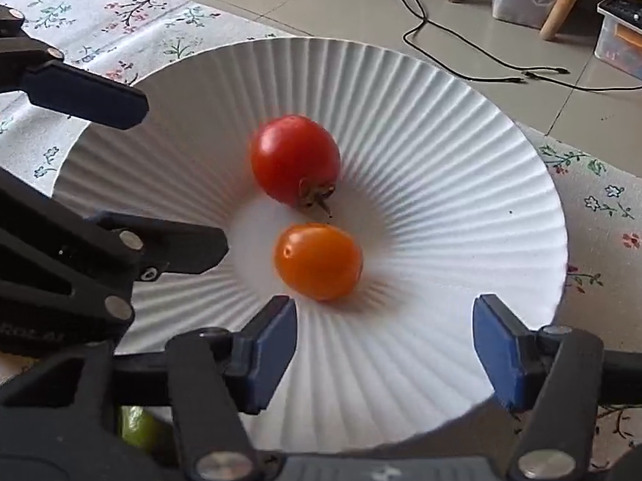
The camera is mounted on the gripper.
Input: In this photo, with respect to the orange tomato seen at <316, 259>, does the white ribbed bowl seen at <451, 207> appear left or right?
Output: Right
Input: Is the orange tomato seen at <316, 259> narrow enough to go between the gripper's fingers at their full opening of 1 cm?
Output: No
